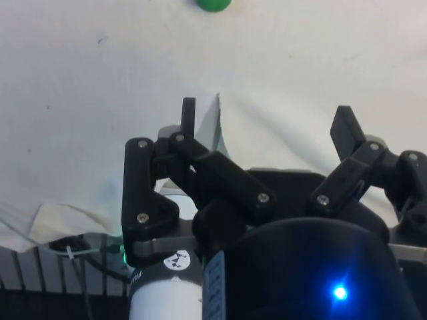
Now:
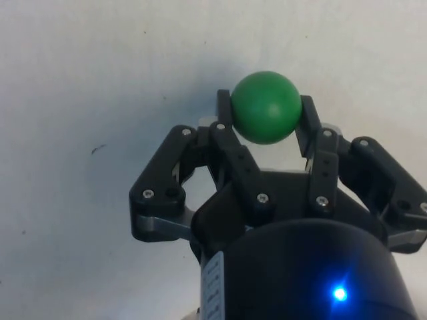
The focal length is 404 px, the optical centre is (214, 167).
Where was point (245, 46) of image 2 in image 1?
out of view
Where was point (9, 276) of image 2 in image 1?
[37, 143]
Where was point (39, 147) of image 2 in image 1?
[59, 35]
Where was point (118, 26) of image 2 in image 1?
out of view
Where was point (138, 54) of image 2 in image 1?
out of view
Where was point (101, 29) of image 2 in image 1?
out of view
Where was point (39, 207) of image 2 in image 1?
[60, 85]
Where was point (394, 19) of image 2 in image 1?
out of view
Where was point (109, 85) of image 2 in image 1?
out of view
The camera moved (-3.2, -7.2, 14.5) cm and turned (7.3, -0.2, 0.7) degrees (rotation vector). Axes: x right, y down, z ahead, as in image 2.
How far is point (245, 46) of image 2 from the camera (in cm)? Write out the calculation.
Match in image 1: out of view, so can't triangulate
Depth ≈ 29.8 cm
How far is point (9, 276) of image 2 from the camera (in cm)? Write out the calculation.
Match in image 1: (37, 143)
Lens distortion: small
Without the rotation = (37, 143) rotated by (-7.3, 0.2, -0.7) degrees = (39, 197)
Shift in y = 197 - 276 = -79 px
Pixels from centre = 197 - 167 = 30 px
Depth = (focal length × move down - pixels from centre × move ahead) / shift = (404 × (-7.2) - 30 × 14.5) / (-79) = (-2908.8 - 435) / (-79) = -3343.8 / (-79) = 42.3 cm
